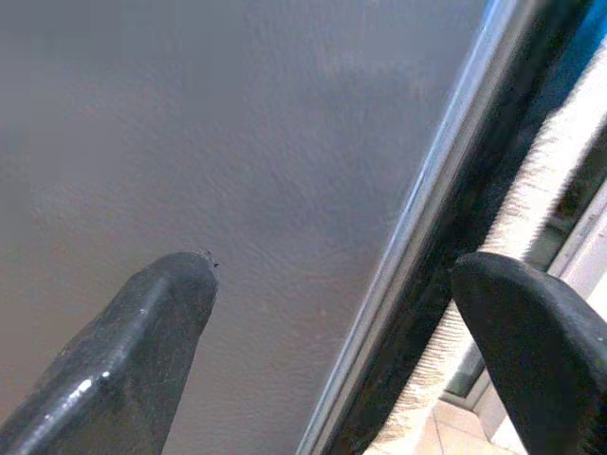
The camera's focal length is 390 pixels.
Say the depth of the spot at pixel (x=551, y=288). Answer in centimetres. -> 7.2 cm
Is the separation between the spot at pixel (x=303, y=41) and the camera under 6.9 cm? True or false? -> false
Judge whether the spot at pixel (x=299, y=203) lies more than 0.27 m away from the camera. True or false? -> false
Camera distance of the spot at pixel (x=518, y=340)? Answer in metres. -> 0.076 m
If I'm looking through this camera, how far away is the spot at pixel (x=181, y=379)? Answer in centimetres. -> 7.7 cm
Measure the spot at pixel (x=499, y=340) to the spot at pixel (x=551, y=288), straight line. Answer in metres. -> 0.017 m
